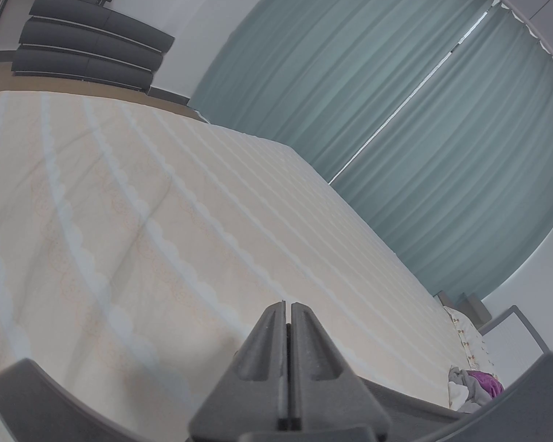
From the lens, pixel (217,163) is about 367 millimetres away.
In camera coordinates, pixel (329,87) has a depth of 1170 millimetres.
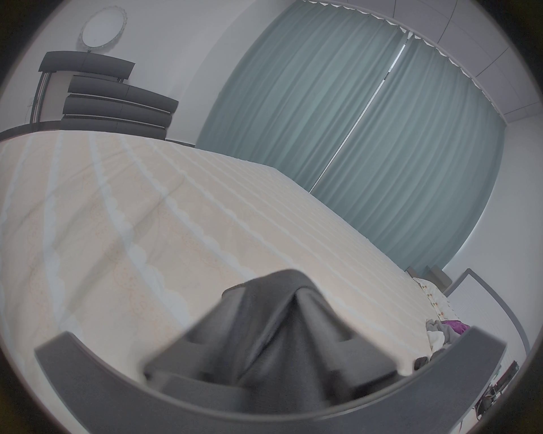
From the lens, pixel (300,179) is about 1388 millimetres away.
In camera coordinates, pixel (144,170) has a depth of 197 millimetres.
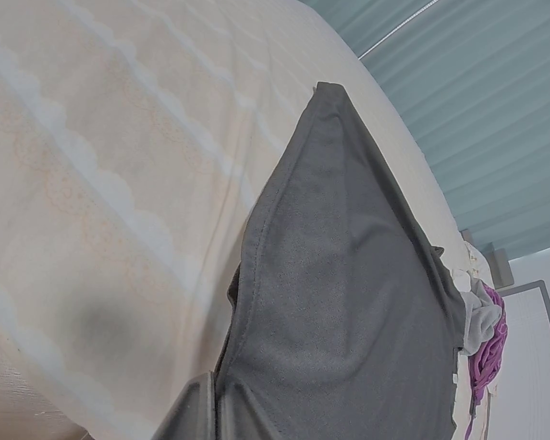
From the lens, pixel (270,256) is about 154 millimetres away.
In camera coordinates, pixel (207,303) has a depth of 119 millimetres.
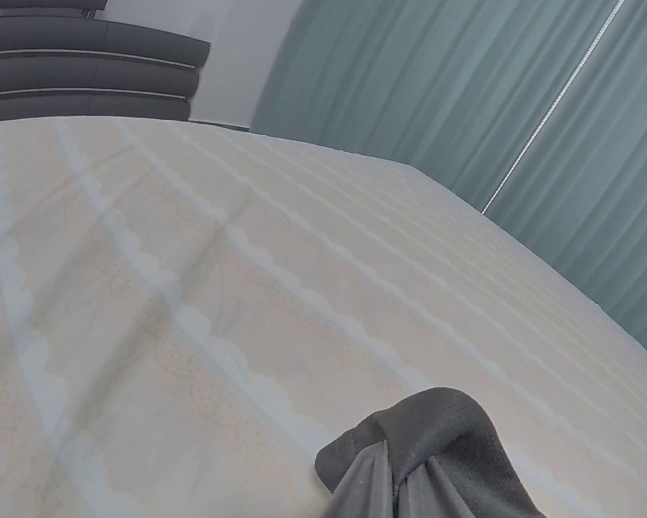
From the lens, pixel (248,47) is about 1627 millimetres away.
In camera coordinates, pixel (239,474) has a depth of 96 millimetres.
